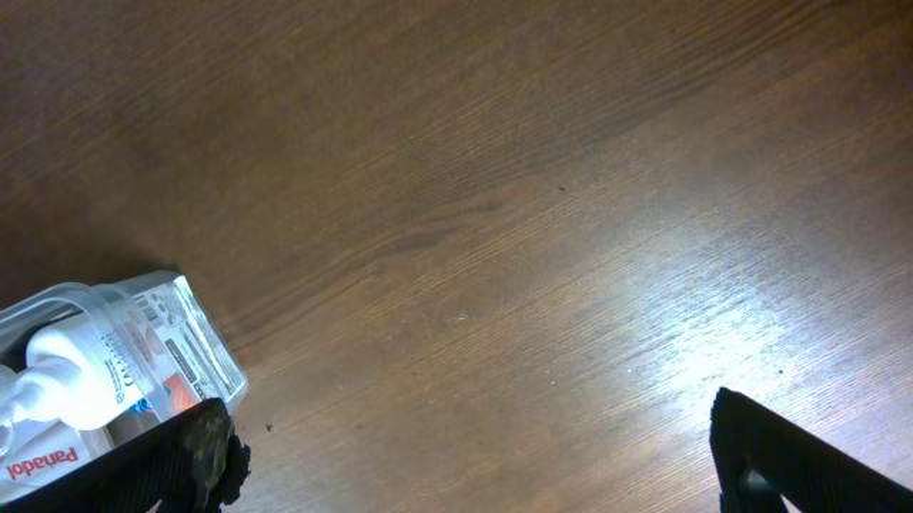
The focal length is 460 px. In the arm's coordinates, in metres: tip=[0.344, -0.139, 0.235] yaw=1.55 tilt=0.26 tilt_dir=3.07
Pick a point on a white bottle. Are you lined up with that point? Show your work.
White bottle: at (74, 386)
Where the gripper would land: (449, 248)
Offset right in the picture ≈ -0.200 m
Offset up in the picture ≈ -0.060 m
Picture right, in the arm's axes = (cos(yaw), sin(yaw)) = (cos(1.55), sin(1.55)) = (0.021, 1.000)
Picture up, in the arm's axes = (-sin(yaw), cos(yaw)) = (-1.000, 0.021)
Move = offset right × picture right + offset up × picture up = -0.200 × (0.021, 1.000) + (-0.060) × (-1.000, 0.021) = (0.056, -0.201) m
Goal = tip + move = (0.344, -0.139) + (0.056, -0.201) = (0.400, -0.340) m
Length of the move = √(0.056² + (-0.201)²) = 0.209 m
Lined up (within 0.02 m)? 0.209 ≥ 0.02, so no
